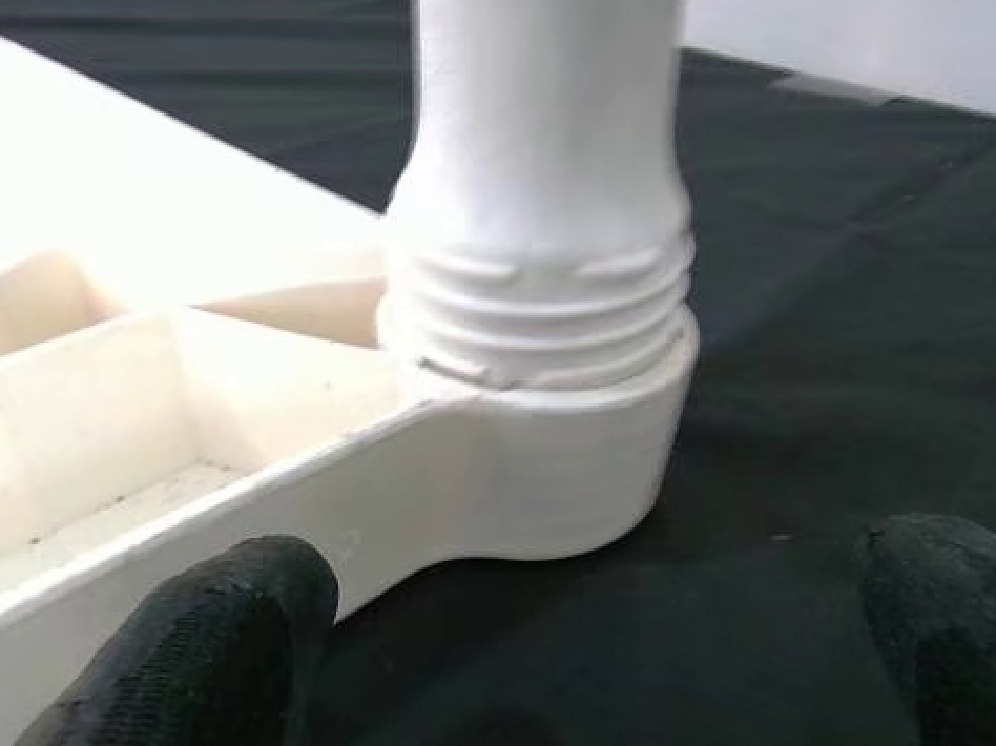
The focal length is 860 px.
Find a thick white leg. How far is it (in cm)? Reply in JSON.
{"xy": [538, 236], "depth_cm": 14.9}
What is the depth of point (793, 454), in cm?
22.4
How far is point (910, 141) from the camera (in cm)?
44.8
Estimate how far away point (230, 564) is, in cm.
8.8
